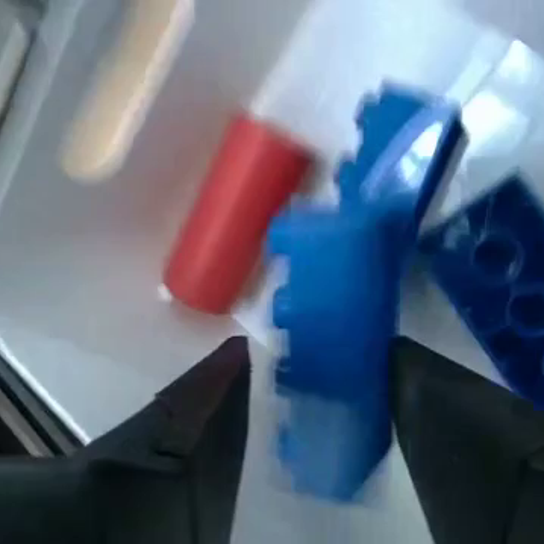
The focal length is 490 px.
Suppose the picture is mirrored left-to-right. Is the red cylinder at pixel [229, 232] then to the left or right of the flat blue block at pixel [540, 303]?

right

Which edge of the image, left or right, should be trimmed inward to remove the red cylinder at pixel [229, 232] while keeping the flat blue block at pixel [540, 303]?

left

If the image is revealed gradually from the bottom up, which of the red cylinder at pixel [229, 232] or the long blue block at pixel [343, 362] appears first?

the long blue block

If each object's y is its pixel distance from the top edge of the image, which is farther from zero, the red cylinder at pixel [229, 232] or the long blue block at pixel [343, 362]?

the long blue block

